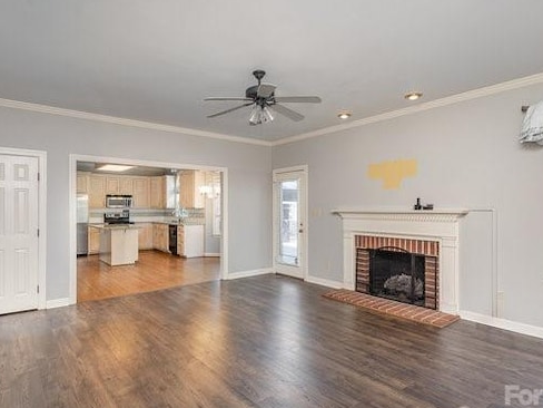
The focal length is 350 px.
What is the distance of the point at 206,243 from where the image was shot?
379 inches

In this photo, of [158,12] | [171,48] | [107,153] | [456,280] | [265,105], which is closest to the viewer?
[158,12]

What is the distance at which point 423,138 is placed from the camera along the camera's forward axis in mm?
4756

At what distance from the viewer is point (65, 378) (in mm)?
2713

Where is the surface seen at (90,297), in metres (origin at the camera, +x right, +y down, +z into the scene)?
(-2.74, 1.41, 5.20)

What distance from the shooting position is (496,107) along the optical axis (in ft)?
13.3

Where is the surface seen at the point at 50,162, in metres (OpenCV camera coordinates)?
(-2.98, -0.56, 4.68)

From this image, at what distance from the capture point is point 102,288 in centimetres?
579

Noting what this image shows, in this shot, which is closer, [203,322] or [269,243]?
[203,322]

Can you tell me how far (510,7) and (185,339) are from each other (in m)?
3.88

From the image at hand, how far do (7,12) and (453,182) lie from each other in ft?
15.5

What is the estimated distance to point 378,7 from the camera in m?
2.47

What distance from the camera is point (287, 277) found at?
670 cm

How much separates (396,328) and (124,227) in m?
6.35

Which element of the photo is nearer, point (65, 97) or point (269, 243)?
point (65, 97)

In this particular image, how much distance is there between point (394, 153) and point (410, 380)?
324cm

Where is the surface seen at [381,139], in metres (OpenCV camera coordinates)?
(1.62, -0.94, 5.26)

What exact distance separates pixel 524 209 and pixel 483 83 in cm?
143

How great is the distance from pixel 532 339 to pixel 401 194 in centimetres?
224

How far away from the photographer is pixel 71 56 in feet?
10.3

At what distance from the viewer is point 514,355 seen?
3.21 metres

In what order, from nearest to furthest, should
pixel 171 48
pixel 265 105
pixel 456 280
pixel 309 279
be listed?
1. pixel 171 48
2. pixel 265 105
3. pixel 456 280
4. pixel 309 279

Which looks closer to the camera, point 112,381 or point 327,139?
point 112,381
